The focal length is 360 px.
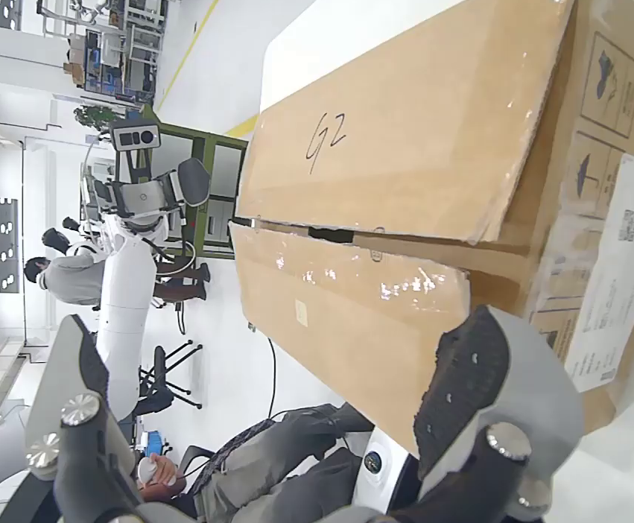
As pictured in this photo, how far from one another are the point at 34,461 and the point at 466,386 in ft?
0.329

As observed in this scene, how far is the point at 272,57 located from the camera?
0.803m

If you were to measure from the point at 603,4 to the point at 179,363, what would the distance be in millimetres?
3826

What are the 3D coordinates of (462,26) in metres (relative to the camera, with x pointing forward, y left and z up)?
(0.192, -0.072, 0.117)

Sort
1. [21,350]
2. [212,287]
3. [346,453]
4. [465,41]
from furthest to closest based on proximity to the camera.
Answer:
[21,350], [212,287], [346,453], [465,41]

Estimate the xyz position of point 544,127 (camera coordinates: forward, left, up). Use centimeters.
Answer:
(15.8, -9.3, 5.5)

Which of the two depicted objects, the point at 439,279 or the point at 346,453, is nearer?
the point at 439,279

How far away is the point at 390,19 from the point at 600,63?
39.6 cm

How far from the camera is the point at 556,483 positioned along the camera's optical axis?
0.926ft

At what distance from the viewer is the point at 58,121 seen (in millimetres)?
5586

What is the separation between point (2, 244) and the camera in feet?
16.996

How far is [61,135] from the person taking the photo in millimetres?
5621

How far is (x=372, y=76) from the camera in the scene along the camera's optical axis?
0.247 m

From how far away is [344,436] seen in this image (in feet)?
3.478

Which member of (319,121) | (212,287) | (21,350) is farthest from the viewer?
(21,350)

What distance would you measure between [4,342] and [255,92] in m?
5.820

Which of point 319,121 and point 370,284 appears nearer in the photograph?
point 370,284

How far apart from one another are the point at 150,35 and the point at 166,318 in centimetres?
442.0

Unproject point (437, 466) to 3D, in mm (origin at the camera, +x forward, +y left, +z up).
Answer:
(79, -28, -47)

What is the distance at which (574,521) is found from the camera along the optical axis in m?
0.267

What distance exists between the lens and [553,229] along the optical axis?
166 millimetres

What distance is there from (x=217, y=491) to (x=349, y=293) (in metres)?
1.102

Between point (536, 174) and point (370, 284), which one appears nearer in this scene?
point (536, 174)
